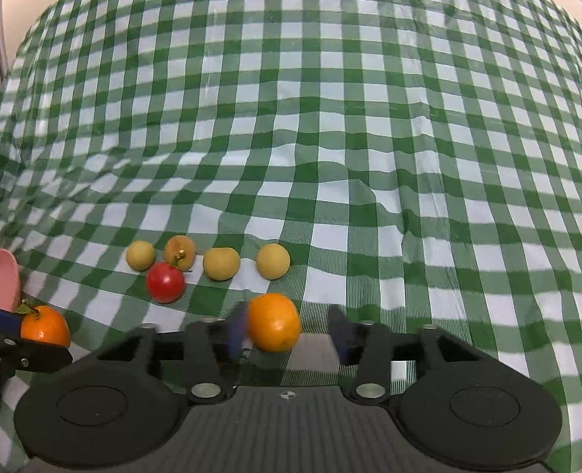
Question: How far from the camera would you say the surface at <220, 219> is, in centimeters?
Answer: About 26.3 cm.

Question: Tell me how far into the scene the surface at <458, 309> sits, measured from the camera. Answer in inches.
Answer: About 7.3 in.

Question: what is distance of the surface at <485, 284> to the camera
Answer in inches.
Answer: About 7.9 in.

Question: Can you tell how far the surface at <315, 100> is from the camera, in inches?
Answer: About 13.6 in.

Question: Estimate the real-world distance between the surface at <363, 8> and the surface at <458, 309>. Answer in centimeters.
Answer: About 44.5 cm.

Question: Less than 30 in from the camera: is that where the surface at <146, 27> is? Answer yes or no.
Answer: Yes.

